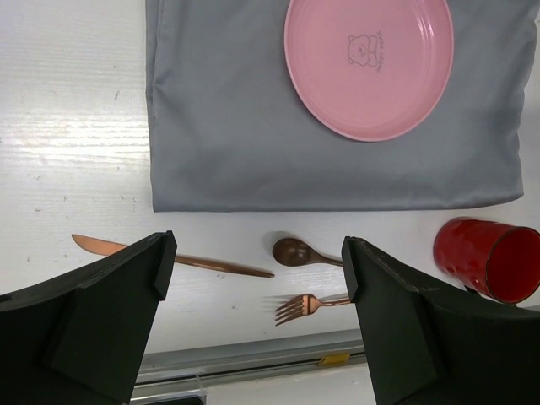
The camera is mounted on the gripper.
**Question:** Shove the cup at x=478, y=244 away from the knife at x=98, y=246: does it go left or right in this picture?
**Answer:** right

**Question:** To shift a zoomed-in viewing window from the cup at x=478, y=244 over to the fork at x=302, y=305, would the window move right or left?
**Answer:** left

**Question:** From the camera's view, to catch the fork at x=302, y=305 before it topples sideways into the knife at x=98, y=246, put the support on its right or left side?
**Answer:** left

